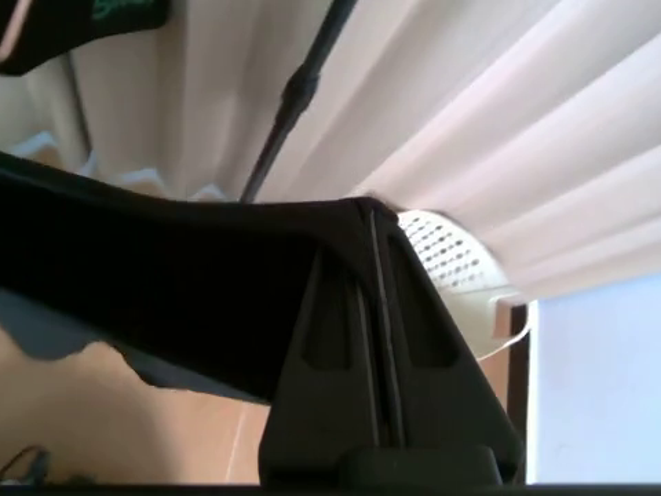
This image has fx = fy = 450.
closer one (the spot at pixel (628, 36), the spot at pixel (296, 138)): the spot at pixel (628, 36)
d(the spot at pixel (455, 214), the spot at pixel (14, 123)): 1.109 meters
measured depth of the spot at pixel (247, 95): 0.886 meters
